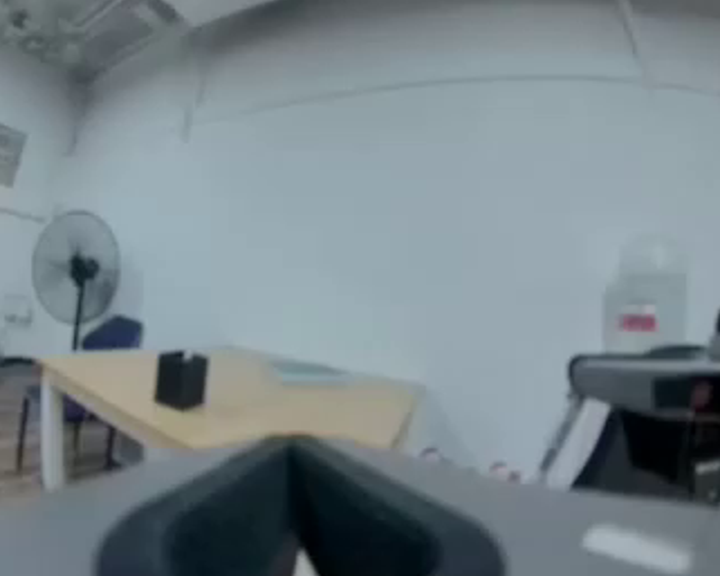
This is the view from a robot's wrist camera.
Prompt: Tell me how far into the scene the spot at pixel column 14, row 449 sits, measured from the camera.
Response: Approximately 1094 millimetres.

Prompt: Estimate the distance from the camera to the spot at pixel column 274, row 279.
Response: Approximately 1623 millimetres.

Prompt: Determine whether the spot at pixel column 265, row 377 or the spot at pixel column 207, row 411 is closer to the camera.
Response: The spot at pixel column 207, row 411.

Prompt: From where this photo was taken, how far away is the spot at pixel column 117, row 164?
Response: Approximately 2104 millimetres.

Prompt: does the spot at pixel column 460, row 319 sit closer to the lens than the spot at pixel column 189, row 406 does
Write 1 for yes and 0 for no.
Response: 0

